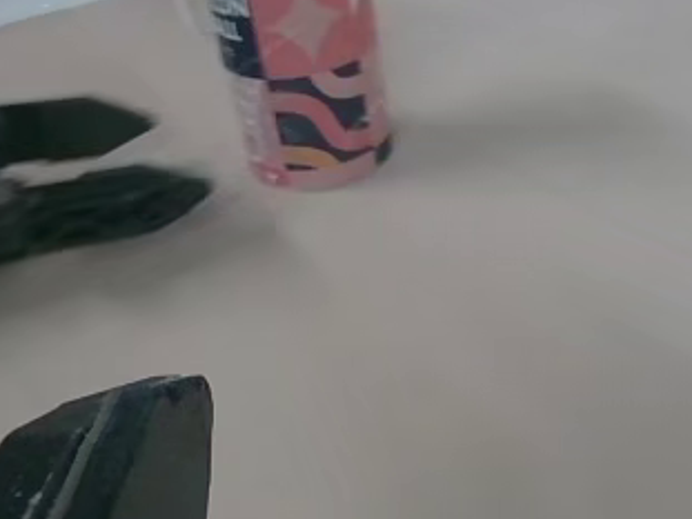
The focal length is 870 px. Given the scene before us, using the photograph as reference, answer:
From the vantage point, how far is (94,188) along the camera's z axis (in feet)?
1.201

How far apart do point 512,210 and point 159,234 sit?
0.475ft

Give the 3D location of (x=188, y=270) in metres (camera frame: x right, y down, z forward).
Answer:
(-0.060, 0.005, 0.340)

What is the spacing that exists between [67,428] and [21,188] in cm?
30.5

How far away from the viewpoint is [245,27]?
364 mm

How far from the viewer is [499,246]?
0.323 metres

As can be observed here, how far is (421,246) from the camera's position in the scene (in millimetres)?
331

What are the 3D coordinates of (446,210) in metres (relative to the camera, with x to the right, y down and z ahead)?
(0.040, -0.019, 0.349)

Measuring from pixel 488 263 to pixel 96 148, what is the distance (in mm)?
179

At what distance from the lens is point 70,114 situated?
0.376m

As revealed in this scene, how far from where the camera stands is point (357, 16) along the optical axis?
37.1cm

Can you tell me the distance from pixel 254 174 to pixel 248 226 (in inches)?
1.77

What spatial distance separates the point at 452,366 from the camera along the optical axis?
266mm

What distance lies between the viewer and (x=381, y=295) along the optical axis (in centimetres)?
30.7

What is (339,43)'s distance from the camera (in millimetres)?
368

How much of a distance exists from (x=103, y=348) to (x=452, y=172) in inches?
6.36

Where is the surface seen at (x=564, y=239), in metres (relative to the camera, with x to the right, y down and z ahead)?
(0.081, -0.007, 0.319)
